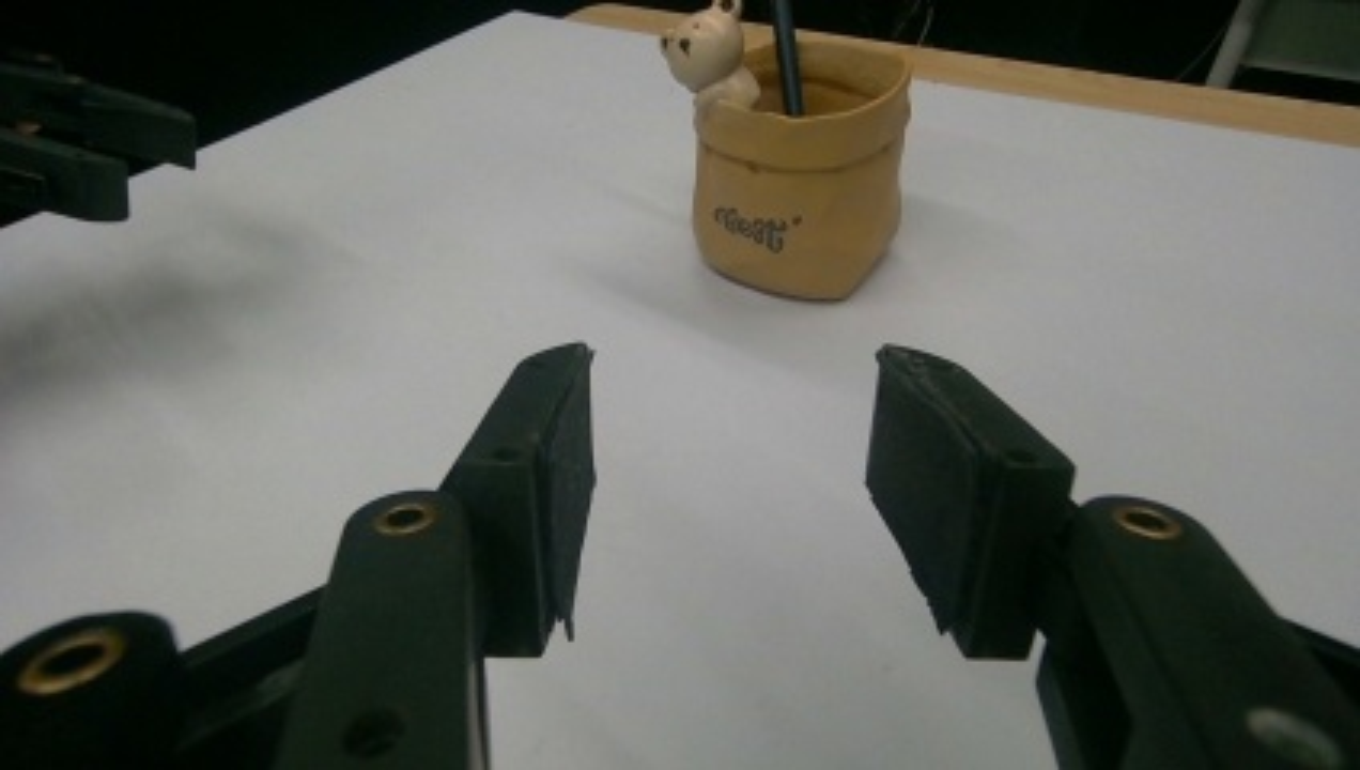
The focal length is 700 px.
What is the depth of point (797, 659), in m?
0.18
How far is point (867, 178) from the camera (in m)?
0.24
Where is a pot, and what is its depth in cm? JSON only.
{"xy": [800, 165], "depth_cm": 23.6}
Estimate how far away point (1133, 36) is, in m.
1.63
